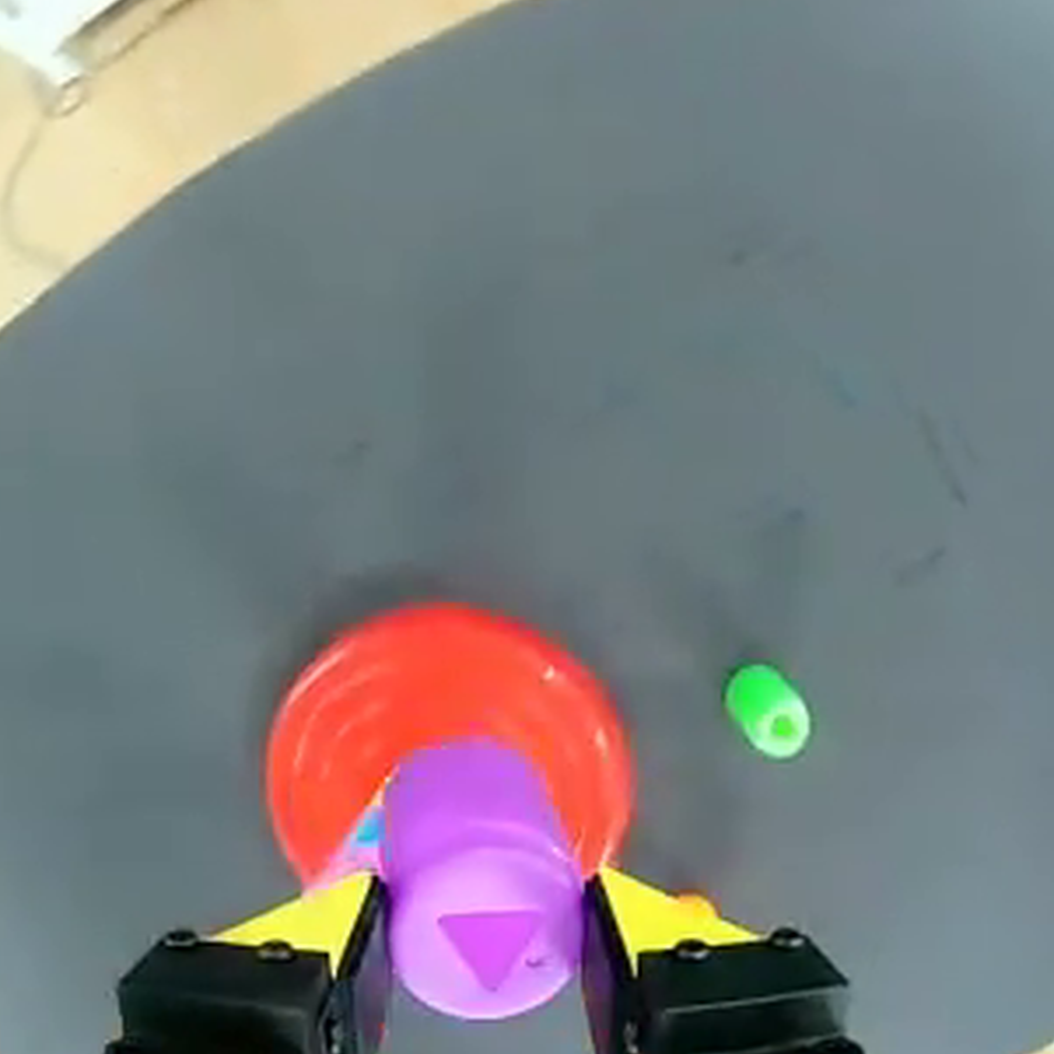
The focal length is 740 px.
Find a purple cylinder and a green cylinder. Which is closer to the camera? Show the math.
Purple cylinder: pixel (477, 863), depth ~ 10.4 cm
Green cylinder: pixel (768, 705), depth ~ 27.5 cm
Compare the depths: 10.4 < 27.5
Closer: purple cylinder
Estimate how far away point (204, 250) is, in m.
0.33
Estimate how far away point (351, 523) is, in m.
0.34
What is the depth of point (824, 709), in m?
0.32
